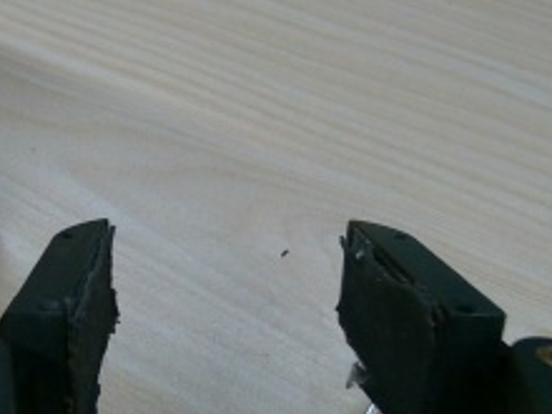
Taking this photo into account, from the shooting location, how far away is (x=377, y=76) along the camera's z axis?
23.4 cm

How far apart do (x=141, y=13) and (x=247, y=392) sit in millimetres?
168

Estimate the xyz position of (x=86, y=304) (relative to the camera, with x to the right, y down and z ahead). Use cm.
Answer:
(-2.7, 1.4, 7.3)

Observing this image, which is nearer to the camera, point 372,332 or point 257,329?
point 372,332

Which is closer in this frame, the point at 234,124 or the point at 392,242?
the point at 392,242

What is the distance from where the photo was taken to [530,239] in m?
0.198

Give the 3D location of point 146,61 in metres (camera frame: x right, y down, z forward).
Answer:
(-0.052, -0.059, 0.216)

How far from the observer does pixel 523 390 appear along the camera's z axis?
2.65 inches

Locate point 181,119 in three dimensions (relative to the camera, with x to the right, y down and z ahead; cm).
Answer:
(-3.5, -3.3, 20.2)

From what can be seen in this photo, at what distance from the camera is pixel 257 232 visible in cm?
17.9

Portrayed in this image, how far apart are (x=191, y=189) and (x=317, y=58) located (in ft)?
0.286

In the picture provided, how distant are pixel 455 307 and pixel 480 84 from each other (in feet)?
0.614

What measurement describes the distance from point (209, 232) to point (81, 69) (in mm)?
90

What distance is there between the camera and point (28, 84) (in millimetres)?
199

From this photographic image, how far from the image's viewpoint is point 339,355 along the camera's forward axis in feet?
0.524

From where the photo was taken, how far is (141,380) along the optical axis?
0.143 m

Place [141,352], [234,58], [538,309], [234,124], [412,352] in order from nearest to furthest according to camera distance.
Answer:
[412,352] < [141,352] < [538,309] < [234,124] < [234,58]

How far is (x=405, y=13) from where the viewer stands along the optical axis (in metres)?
0.262

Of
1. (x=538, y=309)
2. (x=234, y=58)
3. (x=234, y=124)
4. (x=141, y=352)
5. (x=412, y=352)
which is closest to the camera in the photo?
(x=412, y=352)

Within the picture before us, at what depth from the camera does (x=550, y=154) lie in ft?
0.733

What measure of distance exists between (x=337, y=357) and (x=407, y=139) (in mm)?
93

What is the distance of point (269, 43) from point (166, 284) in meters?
0.121
